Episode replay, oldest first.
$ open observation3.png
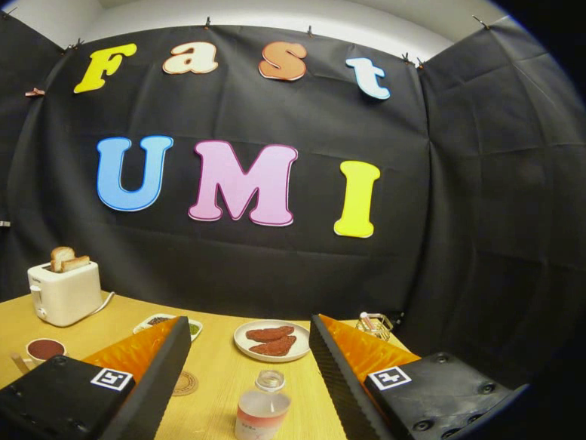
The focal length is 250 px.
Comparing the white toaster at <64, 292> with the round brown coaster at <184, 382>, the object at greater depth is the white toaster.
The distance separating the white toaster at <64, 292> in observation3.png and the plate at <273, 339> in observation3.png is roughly 54.6 centimetres.
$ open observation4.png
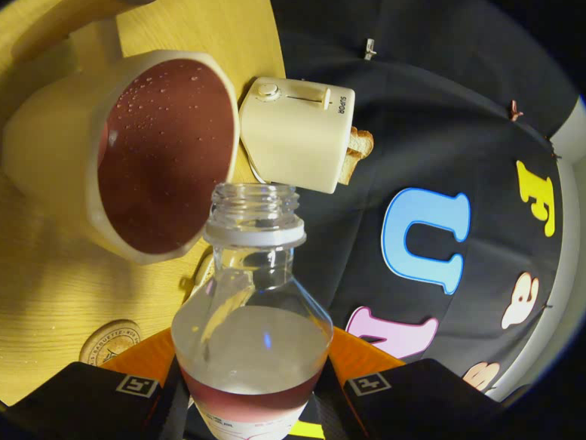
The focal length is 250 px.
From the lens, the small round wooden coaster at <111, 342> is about 17.2 centimetres away.
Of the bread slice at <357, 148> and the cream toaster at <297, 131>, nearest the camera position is the cream toaster.
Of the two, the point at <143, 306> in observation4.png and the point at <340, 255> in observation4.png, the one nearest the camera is the point at <143, 306> in observation4.png.
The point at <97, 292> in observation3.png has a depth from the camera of 52.2 centimetres.
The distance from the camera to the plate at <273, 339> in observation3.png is 54.3 centimetres.
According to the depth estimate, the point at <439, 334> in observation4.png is 56.4 centimetres from the camera.
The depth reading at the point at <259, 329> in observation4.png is 7.8 centimetres.
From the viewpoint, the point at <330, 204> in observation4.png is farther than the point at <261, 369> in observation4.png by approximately 60.8 centimetres.
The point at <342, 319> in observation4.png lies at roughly 60.4 centimetres from the camera.
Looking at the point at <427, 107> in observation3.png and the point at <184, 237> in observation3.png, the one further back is the point at <427, 107> in observation3.png.
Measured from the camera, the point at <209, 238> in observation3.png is 78.1 centimetres away.
